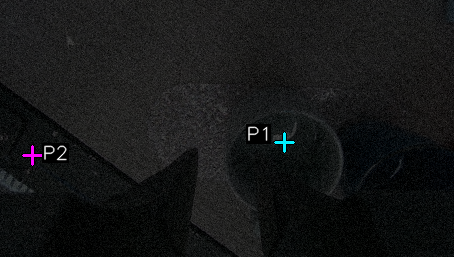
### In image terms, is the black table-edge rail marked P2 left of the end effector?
yes

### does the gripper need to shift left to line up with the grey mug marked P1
no

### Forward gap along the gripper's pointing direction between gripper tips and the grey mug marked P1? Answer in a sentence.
The fingertips would come level with the grey mug marked P1 after a forward move of 0.070 meters.

